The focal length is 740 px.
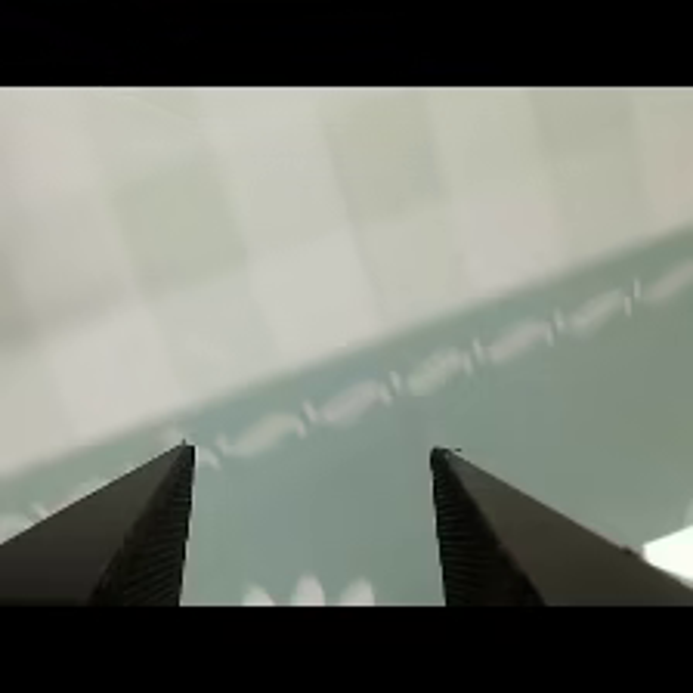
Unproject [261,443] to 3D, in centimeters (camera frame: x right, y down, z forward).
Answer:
(-2.2, 3.1, 27.0)

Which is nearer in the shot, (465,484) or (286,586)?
(465,484)

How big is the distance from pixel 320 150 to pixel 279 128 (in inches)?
0.61

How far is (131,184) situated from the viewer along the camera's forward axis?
0.247 metres

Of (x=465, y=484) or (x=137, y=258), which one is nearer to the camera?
(x=465, y=484)

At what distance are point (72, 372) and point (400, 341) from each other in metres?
0.116

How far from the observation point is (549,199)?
0.275 metres

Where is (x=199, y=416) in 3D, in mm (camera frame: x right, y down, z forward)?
(-44, 20, 264)

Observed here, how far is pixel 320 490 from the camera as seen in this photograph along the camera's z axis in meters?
0.276

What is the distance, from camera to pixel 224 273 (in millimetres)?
258

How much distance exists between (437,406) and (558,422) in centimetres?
5.0

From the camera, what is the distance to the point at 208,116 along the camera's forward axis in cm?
24.7

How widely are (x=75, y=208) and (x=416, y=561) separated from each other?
179mm

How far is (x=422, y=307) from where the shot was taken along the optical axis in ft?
0.896

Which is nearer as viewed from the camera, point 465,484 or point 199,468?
point 465,484

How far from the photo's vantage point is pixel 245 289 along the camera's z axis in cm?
26.0

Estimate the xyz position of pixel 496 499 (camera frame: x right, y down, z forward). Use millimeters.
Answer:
(22, 18, 94)

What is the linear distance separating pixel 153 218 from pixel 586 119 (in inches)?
6.32

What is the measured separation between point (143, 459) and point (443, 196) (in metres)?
0.142

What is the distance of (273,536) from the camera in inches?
10.85

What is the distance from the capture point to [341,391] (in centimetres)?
27.2
